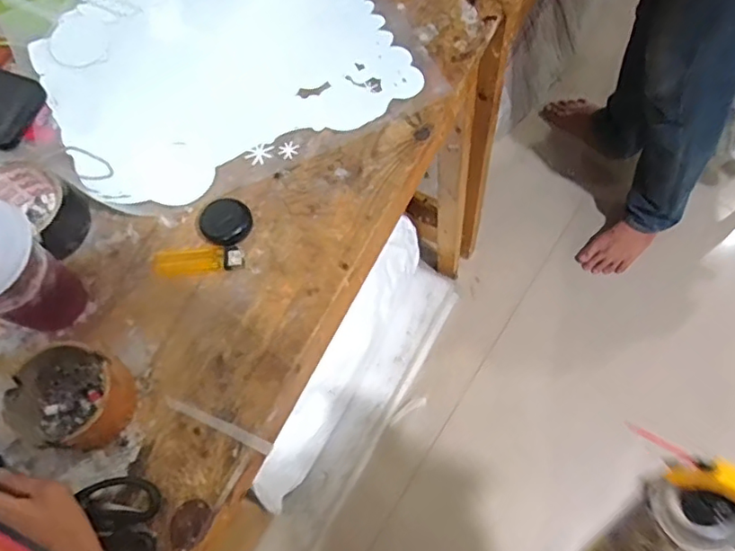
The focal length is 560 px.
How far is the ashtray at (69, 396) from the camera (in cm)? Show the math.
Endpoints: (3, 398), (138, 398)
Physical span ≈ 11.5 cm
Apparent span = 138 − 3 = 135 px
Distance = focal length × physical span ÷ apparent span = 560 × 11.5 ÷ 135 = 47.7 cm
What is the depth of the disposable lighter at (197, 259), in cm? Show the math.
Endpoints: (151, 265), (244, 257)
Physical span ≈ 9.0 cm
Apparent span = √((244 − 151)² + (265 − 257)²) = 93 px
Distance = focal length × physical span ÷ apparent span = 560 × 9.0 ÷ 93 = 54.2 cm
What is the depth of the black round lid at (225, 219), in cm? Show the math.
Endpoints: (197, 222), (253, 222)
Physical span ≈ 5.5 cm
Apparent span = 253 − 197 = 56 px
Distance = focal length × physical span ÷ apparent span = 560 × 5.5 ÷ 56 = 55.0 cm
